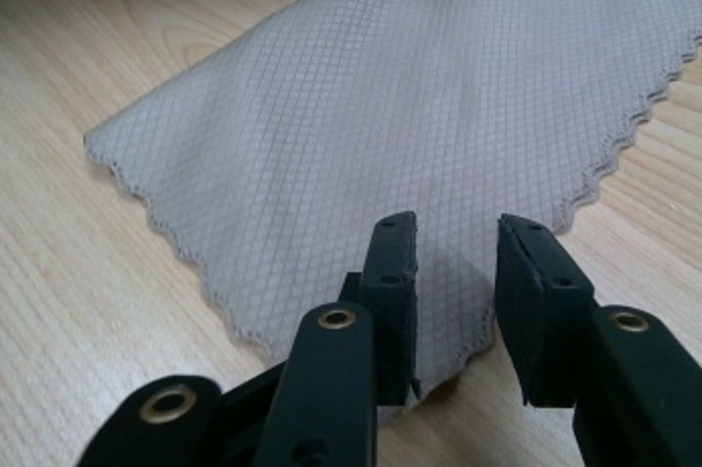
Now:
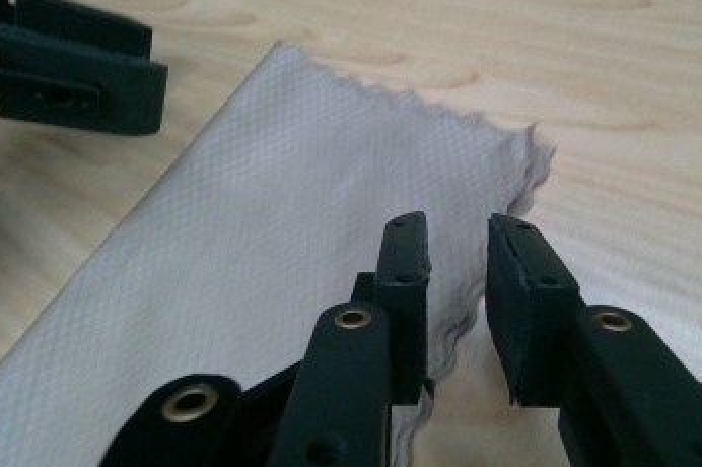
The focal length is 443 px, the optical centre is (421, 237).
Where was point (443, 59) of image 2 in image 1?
out of view
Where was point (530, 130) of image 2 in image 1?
out of view
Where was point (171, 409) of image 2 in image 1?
on the gripper
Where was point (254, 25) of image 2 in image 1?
out of view
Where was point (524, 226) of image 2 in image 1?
on the gripper
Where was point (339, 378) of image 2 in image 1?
on the gripper
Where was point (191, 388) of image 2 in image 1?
on the gripper
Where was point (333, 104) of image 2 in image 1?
out of view
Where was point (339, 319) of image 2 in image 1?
on the gripper
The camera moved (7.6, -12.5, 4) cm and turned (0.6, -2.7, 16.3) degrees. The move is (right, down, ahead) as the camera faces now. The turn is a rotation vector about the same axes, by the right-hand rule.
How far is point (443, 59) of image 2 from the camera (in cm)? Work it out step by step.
Match in image 1: out of view, so can't triangulate
Depth by eye ≈ 17.7 cm
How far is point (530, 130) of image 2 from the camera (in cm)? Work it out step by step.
Match in image 1: out of view, so can't triangulate
Depth by eye ≈ 15.2 cm
